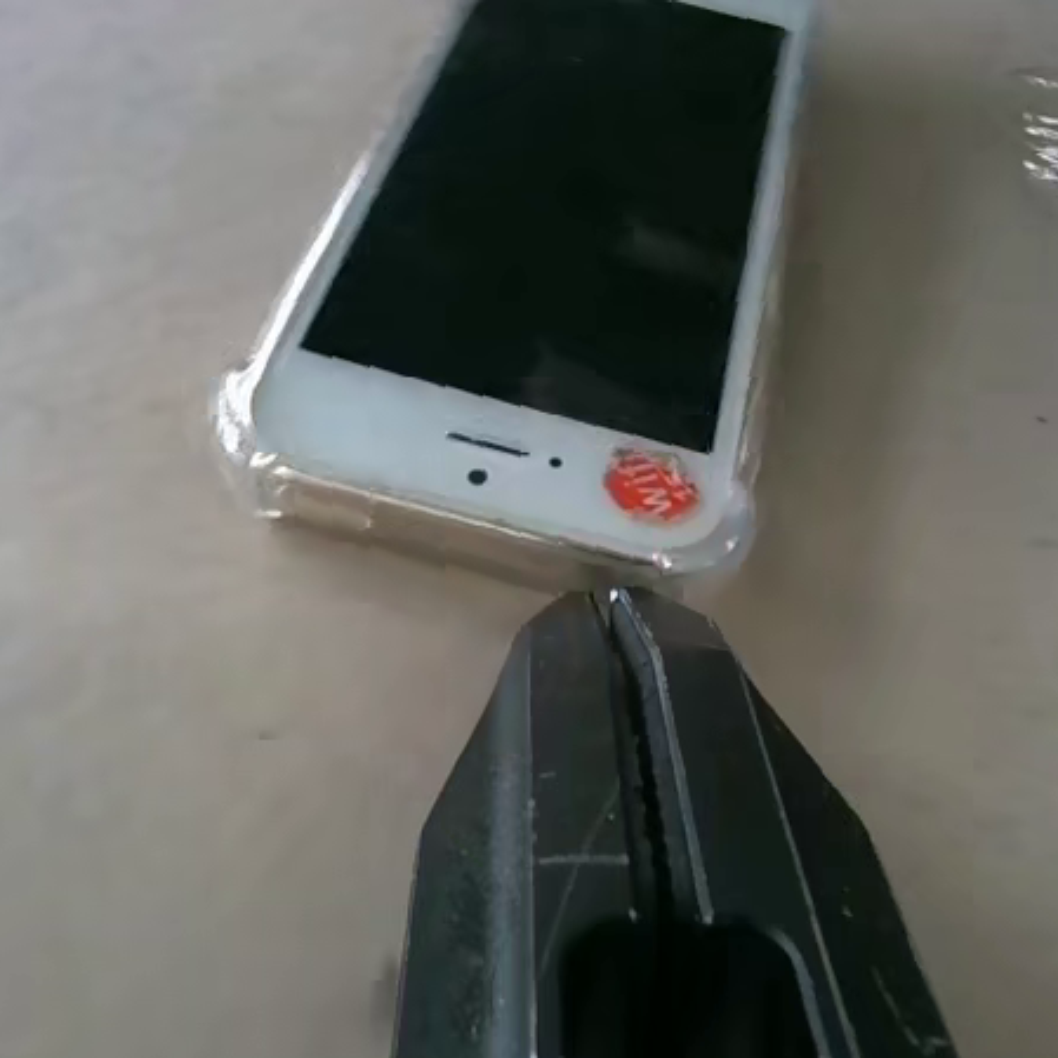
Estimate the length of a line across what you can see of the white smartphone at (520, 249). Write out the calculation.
Physical span ≈ 5.9 cm
Edge pixels: (328, 221), (769, 287)
Apparent span = √((769 - 328)² + (287 - 221)²) = 446 px
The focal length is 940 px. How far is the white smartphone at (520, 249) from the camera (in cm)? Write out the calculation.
Depth = focal length × physical span / apparent span = 940 × 5.9 / 446 = 12.4 cm
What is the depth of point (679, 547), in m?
0.10
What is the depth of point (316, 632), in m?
0.10
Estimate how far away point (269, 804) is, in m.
0.09
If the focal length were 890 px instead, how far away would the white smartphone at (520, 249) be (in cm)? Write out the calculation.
Depth = focal length × physical span / apparent span = 890 × 5.9 / 446 = 11.8 cm
